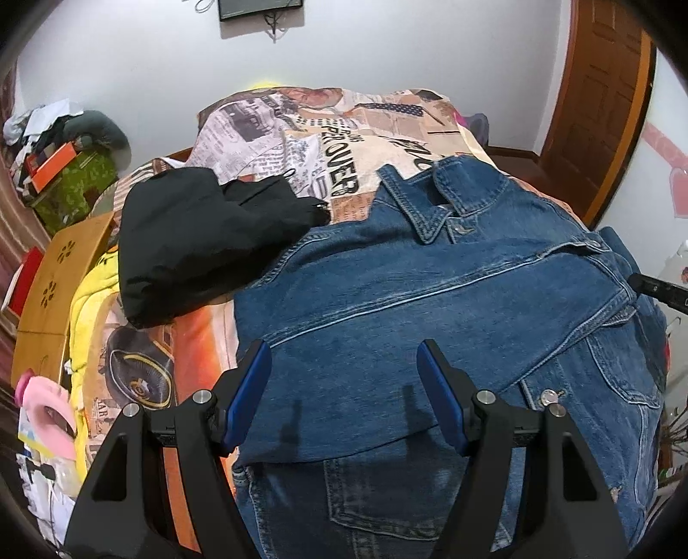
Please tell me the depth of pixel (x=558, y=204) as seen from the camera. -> 31.6 centimeters
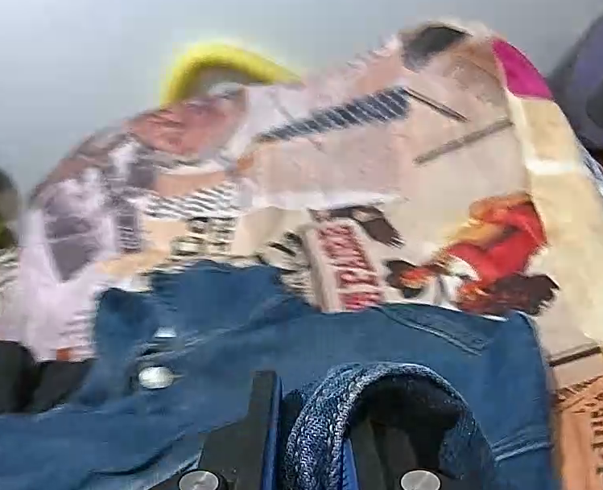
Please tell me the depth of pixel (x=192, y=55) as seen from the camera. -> 133.9 centimeters
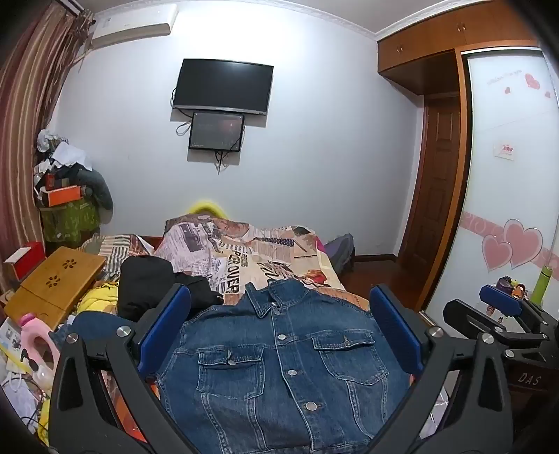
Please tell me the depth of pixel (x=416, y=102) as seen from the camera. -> 182.5 centimeters
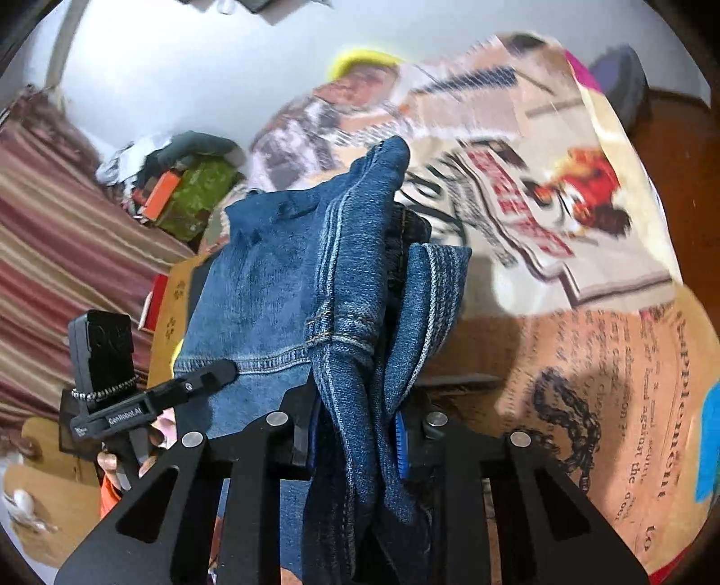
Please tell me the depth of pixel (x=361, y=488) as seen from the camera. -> 6.9 centimeters
